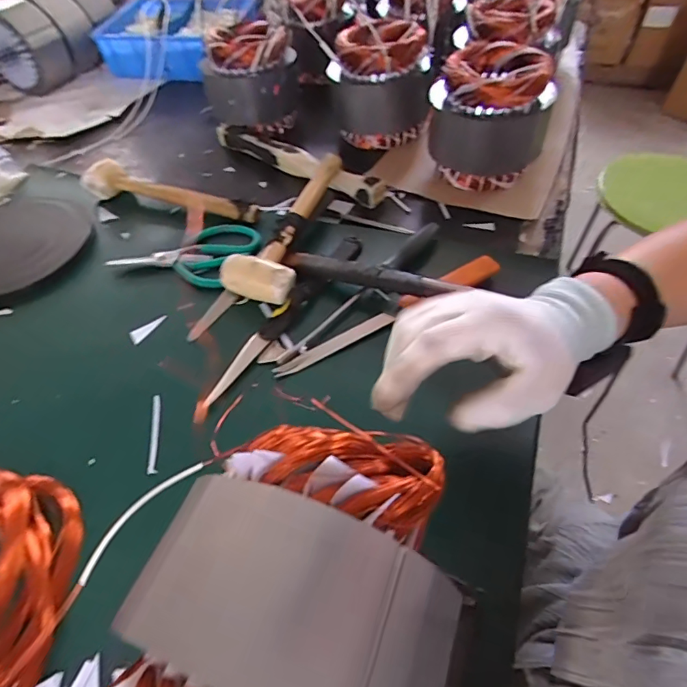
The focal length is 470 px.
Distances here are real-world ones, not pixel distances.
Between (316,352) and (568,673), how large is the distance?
321 millimetres

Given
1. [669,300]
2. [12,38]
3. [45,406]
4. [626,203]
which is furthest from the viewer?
[626,203]

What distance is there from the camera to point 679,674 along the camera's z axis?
0.228 metres

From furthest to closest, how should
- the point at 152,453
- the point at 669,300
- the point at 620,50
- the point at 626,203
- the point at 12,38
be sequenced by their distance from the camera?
1. the point at 620,50
2. the point at 626,203
3. the point at 12,38
4. the point at 152,453
5. the point at 669,300

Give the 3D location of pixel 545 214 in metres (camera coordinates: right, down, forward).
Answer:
(0.263, -0.168, 0.612)

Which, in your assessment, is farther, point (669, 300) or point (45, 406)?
point (45, 406)

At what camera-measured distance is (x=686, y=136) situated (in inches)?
75.21

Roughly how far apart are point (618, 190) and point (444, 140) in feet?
2.813

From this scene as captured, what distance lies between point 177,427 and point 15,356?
22.3cm

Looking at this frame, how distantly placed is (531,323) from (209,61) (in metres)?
0.732

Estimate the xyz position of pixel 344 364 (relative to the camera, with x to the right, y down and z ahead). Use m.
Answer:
(0.001, 0.021, 0.467)

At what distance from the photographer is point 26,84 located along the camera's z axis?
100.7 centimetres

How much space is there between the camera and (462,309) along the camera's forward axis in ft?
0.915

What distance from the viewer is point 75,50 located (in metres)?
0.995

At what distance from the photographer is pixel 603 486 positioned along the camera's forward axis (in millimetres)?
1163

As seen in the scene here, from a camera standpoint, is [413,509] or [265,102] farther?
[265,102]

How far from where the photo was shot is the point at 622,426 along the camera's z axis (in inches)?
49.92

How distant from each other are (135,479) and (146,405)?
73 mm

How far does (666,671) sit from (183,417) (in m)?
0.390

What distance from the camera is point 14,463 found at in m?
0.439

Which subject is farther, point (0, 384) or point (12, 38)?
point (12, 38)

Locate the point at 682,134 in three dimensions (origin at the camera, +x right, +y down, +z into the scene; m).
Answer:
(1.376, -0.850, 1.910)

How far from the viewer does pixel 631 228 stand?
1172mm
